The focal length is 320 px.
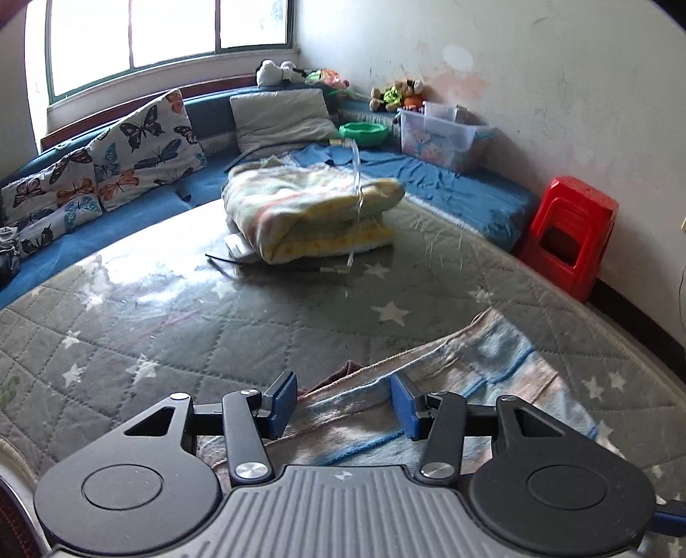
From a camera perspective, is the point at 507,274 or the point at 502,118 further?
the point at 502,118

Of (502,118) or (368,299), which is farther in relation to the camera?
(502,118)

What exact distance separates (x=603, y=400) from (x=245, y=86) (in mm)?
2413

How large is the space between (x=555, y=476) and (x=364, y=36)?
244.3 centimetres

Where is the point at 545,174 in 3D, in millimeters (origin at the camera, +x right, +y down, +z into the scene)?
(974, -616, 1236)

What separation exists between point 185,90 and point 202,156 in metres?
0.688

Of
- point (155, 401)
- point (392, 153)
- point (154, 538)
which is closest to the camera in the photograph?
point (154, 538)

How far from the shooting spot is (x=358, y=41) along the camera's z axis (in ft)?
5.544

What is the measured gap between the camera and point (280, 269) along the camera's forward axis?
11.19 inches

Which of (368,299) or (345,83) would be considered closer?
(368,299)

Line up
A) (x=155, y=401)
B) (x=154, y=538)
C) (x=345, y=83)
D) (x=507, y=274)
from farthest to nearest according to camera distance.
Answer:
(x=345, y=83)
(x=507, y=274)
(x=155, y=401)
(x=154, y=538)

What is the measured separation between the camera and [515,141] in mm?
1291

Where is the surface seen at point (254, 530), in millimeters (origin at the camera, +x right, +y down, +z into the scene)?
(-15, 37, 40)

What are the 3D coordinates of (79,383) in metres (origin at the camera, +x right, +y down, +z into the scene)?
(-0.210, 0.065, 0.178)

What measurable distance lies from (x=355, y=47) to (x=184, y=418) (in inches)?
97.59

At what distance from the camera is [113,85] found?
1.399 meters

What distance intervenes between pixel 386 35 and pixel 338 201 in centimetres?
205.3

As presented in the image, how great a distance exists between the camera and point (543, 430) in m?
0.073

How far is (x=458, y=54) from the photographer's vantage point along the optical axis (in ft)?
4.134

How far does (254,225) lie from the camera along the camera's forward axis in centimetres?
27.0

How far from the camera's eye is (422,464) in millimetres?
61

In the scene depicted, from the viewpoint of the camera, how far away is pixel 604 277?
116.4 cm

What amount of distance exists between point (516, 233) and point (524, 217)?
144mm
